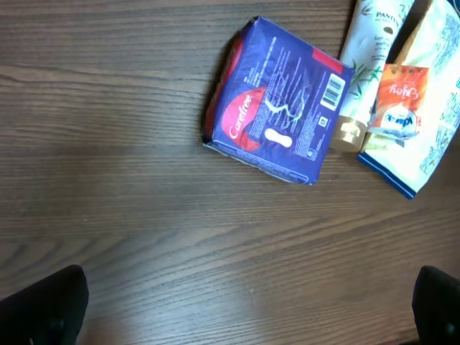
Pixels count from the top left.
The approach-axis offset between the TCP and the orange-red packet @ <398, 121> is 24.1 cm.
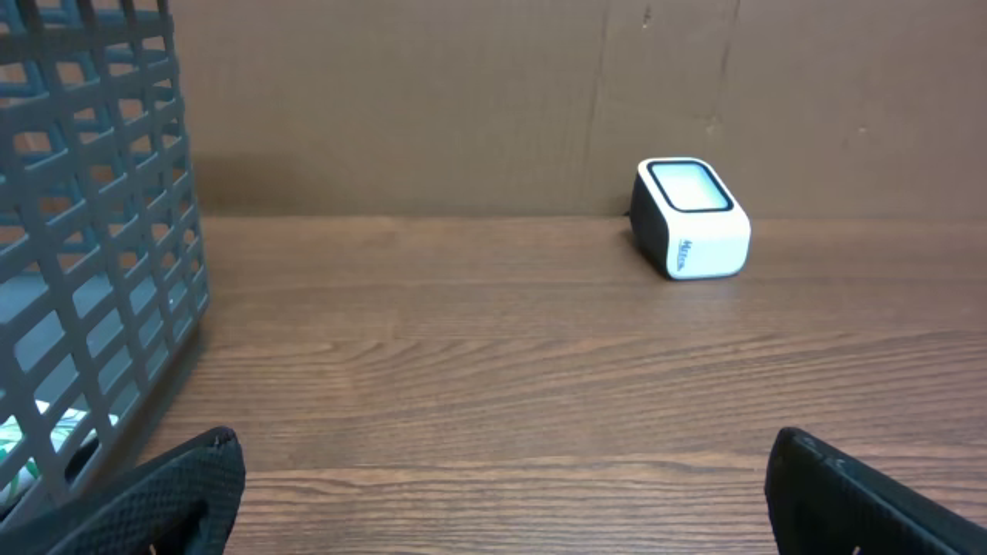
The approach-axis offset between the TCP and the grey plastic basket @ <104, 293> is 15.3 cm.
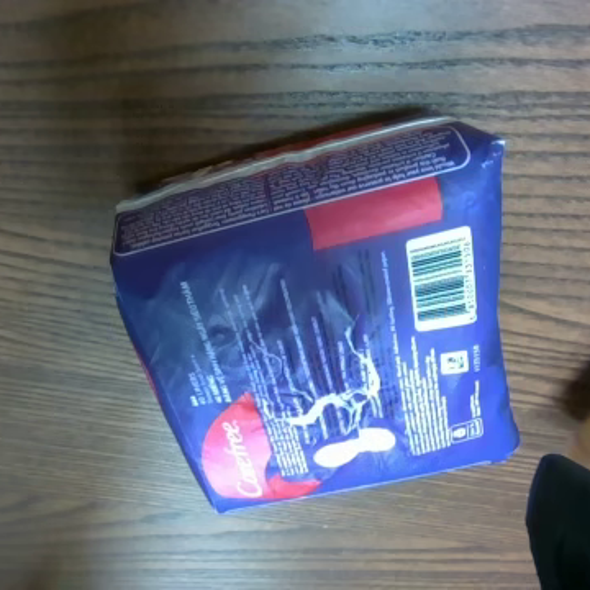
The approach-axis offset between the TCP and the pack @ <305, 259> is 7.3 cm.
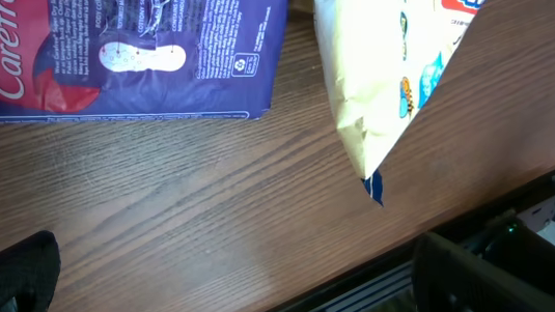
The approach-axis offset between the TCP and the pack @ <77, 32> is 3.9 cm.
